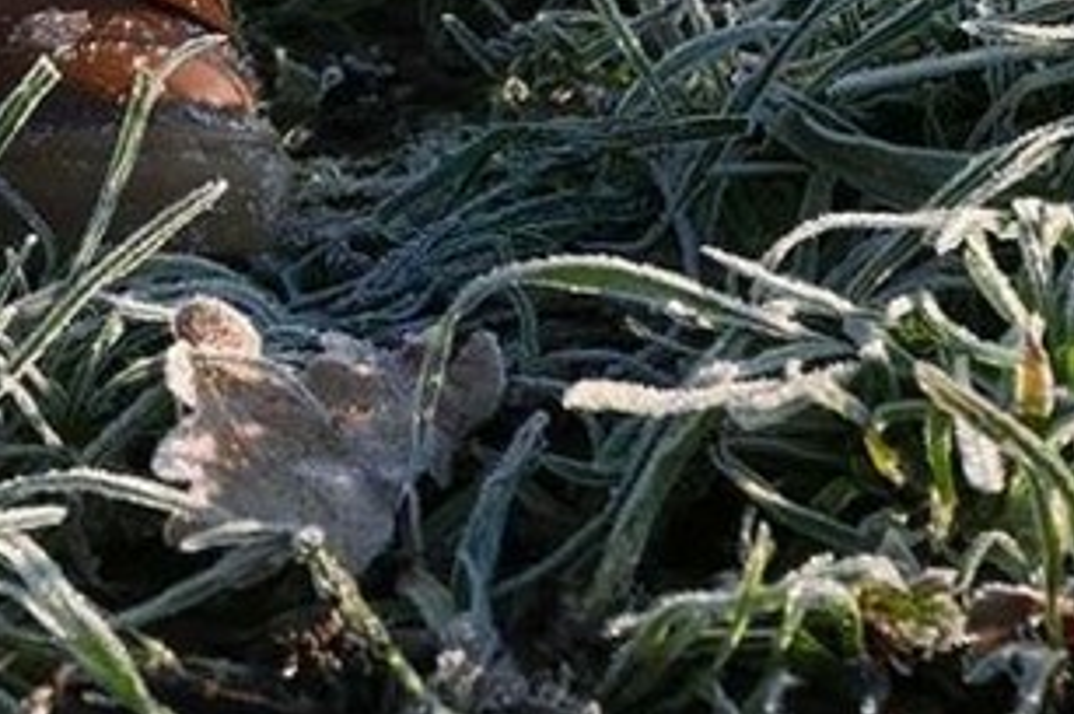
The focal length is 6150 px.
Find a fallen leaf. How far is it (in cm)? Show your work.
Location: (309, 432)
Edge pixels: (159, 446), (491, 414)
Span in pixels = √((491 − 159)² + (446 − 414)²) = 334 px
True span ≈ 5.9 cm
Depth = focal length × true span / span in pixels = 6150 × 5.9 / 334 = 108.6 cm
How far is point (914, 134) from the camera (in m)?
1.18
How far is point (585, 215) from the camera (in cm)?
117.2
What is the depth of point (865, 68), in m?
1.17
